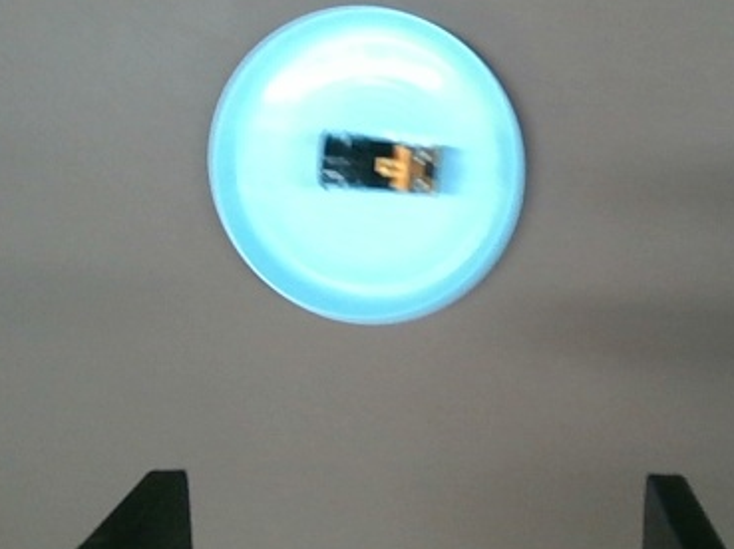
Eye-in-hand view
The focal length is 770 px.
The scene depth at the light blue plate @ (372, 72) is 45.2 centimetres.
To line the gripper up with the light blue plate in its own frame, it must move 12.6 centimetres up.
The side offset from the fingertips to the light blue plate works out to 4.5 centimetres left.
